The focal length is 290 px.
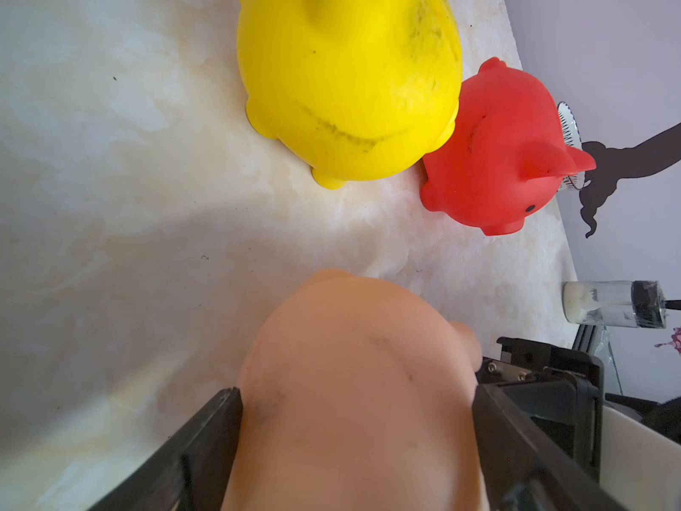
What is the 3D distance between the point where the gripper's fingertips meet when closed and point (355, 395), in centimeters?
1.2

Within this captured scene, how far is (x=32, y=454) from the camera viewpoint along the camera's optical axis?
10.9 cm

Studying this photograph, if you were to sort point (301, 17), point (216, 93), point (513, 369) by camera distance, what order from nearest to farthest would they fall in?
point (301, 17) → point (216, 93) → point (513, 369)

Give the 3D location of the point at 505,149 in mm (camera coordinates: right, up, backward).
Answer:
(114, 68, -189)

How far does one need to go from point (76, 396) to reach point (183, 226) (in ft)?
0.241

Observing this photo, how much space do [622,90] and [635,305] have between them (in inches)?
12.76

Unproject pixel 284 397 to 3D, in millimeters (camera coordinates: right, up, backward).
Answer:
(-17, -40, -89)

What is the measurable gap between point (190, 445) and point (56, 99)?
0.450ft

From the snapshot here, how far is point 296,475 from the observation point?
0.080 meters

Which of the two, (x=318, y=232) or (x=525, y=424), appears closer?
(x=525, y=424)

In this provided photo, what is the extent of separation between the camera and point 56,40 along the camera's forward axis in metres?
0.120

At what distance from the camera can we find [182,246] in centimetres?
14.1

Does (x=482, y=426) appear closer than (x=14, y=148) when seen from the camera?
Yes

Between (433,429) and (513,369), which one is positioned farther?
(513,369)

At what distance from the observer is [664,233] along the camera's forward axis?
0.477 meters

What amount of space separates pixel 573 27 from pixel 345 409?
65.3 cm

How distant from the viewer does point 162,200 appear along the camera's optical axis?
0.452 feet

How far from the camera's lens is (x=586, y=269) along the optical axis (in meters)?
0.575

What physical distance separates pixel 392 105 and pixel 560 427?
0.180 m

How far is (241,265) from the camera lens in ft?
0.515

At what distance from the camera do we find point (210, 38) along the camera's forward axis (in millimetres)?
157

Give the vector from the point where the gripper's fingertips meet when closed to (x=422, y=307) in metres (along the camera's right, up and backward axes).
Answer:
(0.027, 0.029, -0.012)

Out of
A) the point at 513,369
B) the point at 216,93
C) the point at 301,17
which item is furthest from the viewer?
the point at 513,369

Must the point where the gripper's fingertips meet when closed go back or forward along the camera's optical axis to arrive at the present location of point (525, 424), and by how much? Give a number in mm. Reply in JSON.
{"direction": "back", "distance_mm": 23}

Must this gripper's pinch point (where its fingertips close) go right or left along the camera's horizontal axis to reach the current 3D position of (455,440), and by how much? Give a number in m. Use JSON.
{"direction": "right", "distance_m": 0.031}

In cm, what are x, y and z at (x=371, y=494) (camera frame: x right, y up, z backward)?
(0.8, -5.9, -7.8)

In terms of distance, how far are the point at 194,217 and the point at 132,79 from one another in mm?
65
